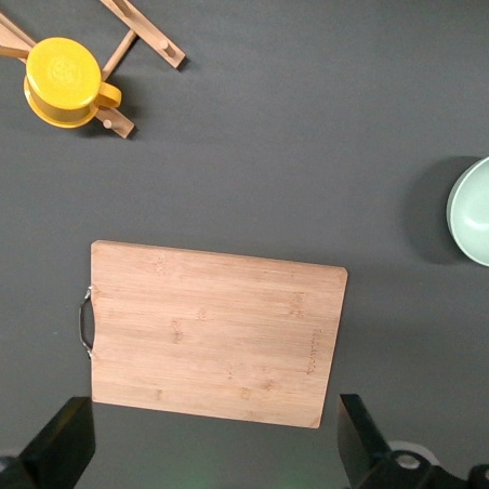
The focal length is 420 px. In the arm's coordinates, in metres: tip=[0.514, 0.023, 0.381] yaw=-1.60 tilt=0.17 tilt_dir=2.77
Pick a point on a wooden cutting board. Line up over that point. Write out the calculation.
Wooden cutting board: pixel (213, 331)
Where the gripper would land: (252, 238)
Offset right in the image ~ -0.053 m
Offset up in the image ~ -0.125 m
Image right, in the arm's axes = (cos(yaw), sin(yaw)) = (cos(-1.60), sin(-1.60)) = (-0.029, -1.000)
Image up, in the arm's axes = (-sin(yaw), cos(yaw)) = (1.000, -0.029)
Move = offset right * image right + offset up * image up = -0.053 * (-0.029, -1.000) + (-0.125) * (1.000, -0.029) = (-0.123, 0.057) m
New position = tip + move = (0.514, 0.023) + (-0.123, 0.057) = (0.391, 0.080) m
Distance to move = sqrt((-0.123)**2 + 0.057**2) = 0.136 m
Already lined up (within 0.02 m)? 0.136 >= 0.02, so no
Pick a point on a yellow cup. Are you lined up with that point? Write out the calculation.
Yellow cup: pixel (64, 82)
Where the gripper would land: (252, 238)
Offset right in the image ~ -0.171 m
Offset up in the image ~ 0.172 m
Image right, in the arm's axes = (cos(yaw), sin(yaw)) = (cos(-1.60), sin(-1.60)) = (-0.029, -1.000)
Image up, in the arm's axes = (-sin(yaw), cos(yaw)) = (1.000, -0.029)
Move = offset right * image right + offset up * image up = -0.171 * (-0.029, -1.000) + 0.172 * (1.000, -0.029) = (0.177, 0.166) m
New position = tip + move = (0.514, 0.023) + (0.177, 0.166) = (0.691, 0.189) m
Distance to move = sqrt(0.177**2 + 0.166**2) = 0.243 m
Lined up (within 0.02 m)? 0.243 >= 0.02, so no
